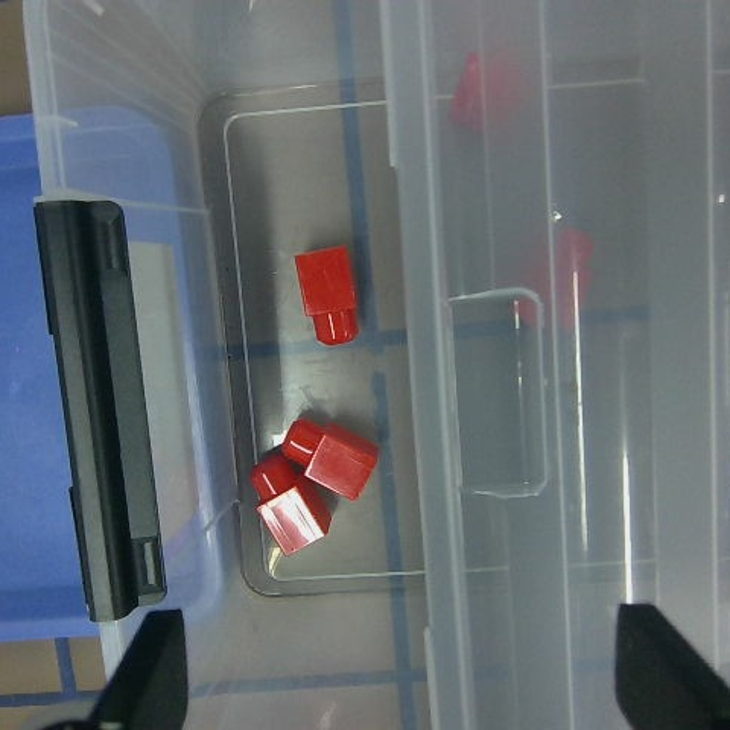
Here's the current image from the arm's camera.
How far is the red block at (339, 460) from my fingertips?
26.5 cm, roughly.

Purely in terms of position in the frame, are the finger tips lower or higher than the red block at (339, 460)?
In the frame, the finger tips appear lower than the red block at (339, 460).

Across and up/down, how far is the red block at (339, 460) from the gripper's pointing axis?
Go 1.6 cm to the left and 2.8 cm down.

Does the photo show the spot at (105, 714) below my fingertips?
Yes.

